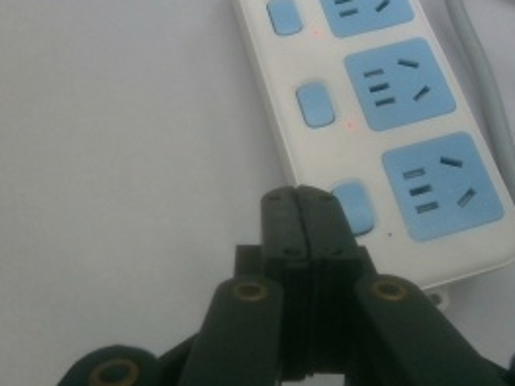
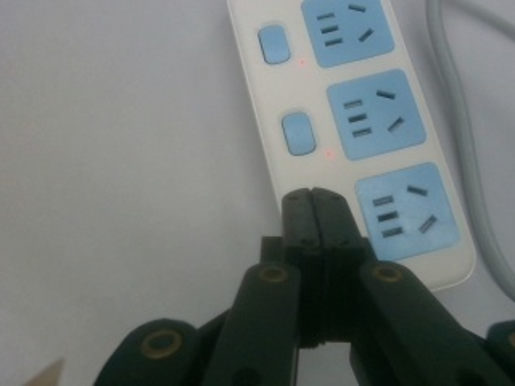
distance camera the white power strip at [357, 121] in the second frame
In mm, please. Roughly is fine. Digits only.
141

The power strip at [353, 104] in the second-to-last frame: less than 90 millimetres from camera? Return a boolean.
false

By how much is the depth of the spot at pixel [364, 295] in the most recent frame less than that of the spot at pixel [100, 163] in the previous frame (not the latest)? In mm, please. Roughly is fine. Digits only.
119

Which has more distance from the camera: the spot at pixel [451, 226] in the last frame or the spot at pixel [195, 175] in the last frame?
spot at pixel [195, 175] in the last frame

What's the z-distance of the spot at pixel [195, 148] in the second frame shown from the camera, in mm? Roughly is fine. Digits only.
176

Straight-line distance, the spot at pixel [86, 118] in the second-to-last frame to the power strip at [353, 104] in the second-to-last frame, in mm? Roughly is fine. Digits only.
118

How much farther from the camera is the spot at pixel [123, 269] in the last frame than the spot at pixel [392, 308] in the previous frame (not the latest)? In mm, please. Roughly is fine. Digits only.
104

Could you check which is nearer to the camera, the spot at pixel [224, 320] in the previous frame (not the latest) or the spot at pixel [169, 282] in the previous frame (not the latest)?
spot at pixel [224, 320] in the previous frame (not the latest)

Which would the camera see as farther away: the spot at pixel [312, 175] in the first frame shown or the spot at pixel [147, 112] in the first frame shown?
spot at pixel [147, 112] in the first frame shown

